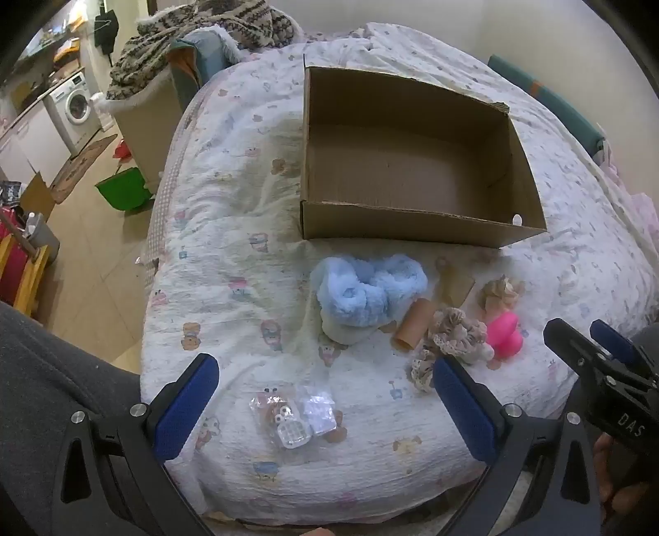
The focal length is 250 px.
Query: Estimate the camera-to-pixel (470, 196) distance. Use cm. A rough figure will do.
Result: 31 cm.
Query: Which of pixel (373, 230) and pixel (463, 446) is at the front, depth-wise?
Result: Pixel (463, 446).
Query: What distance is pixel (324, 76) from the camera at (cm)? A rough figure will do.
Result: 22 cm.
